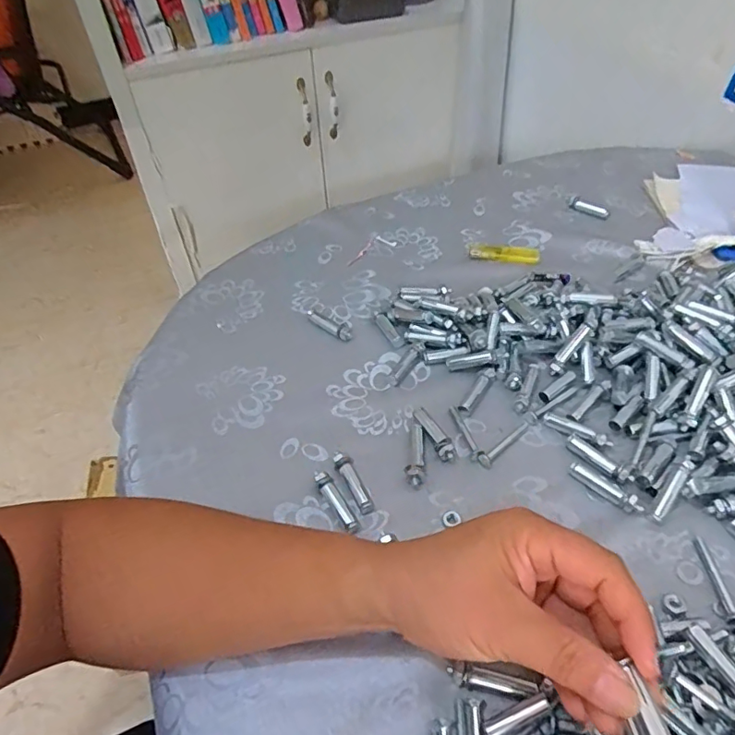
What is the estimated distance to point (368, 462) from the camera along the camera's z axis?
1.398 feet

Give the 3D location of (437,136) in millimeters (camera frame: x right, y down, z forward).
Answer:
(171, -568, 1299)

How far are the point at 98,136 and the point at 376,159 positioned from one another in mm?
1679

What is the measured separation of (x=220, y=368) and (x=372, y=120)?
3.065ft

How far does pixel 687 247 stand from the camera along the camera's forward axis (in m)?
0.58

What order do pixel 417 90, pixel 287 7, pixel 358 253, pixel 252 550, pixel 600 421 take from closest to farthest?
pixel 252 550
pixel 600 421
pixel 358 253
pixel 287 7
pixel 417 90

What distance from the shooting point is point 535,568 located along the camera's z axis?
10.13 inches

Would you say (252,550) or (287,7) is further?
(287,7)

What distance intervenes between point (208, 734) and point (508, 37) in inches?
52.87

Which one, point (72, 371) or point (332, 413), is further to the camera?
point (72, 371)

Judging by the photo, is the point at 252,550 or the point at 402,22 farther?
the point at 402,22

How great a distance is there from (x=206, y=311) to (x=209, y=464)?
19.2 centimetres

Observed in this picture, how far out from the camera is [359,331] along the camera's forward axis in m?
0.53

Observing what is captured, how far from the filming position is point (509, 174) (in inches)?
28.57

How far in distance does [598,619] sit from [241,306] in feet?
1.42

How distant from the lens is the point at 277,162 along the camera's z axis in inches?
50.76

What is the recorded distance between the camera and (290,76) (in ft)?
3.52

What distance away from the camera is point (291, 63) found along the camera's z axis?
3.490 ft

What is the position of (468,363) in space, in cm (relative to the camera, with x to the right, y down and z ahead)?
(9.2, -0.4, 48.2)

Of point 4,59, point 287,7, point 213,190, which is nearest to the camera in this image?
point 287,7

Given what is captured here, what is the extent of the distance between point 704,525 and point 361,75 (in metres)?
1.10

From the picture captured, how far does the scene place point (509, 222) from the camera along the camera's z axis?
0.65 meters

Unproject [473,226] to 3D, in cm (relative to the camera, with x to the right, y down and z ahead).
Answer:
(12.9, -17.2, 64.5)
